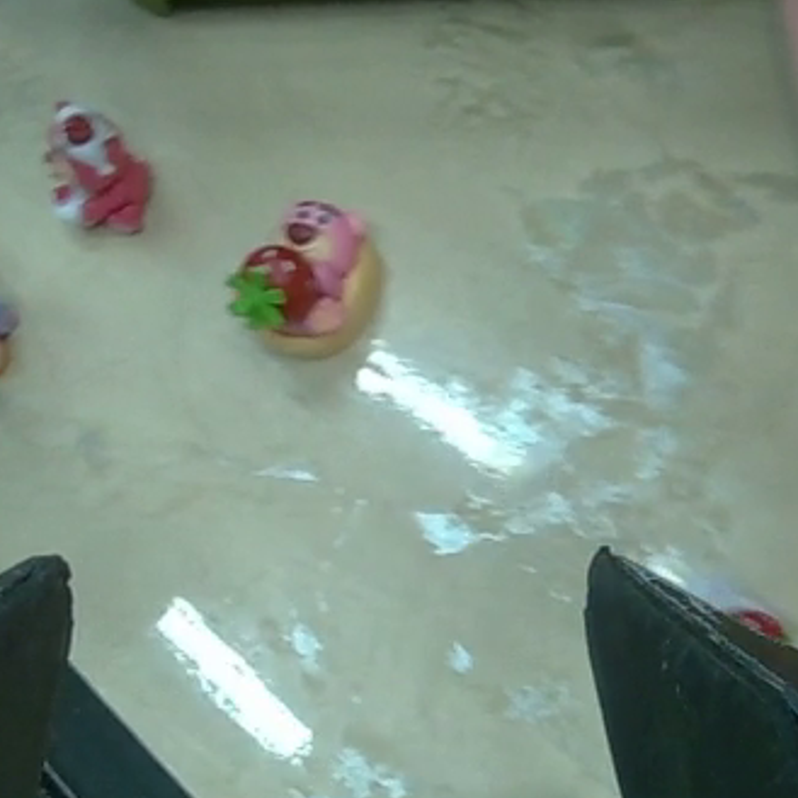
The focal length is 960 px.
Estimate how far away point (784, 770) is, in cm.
8.4
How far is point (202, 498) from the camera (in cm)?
39.9
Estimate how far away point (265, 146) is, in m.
0.440
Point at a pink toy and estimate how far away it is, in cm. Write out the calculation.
Position in the image: (100, 178)
Endpoints: (46, 157), (151, 183)
Apparent size = √((151 - 46)² + (183 - 157)²) = 108 px
Physical size ≈ 4.8 cm
Distance = focal length · physical size / apparent size = 960 · 4.8 / 108 = 42.7 cm
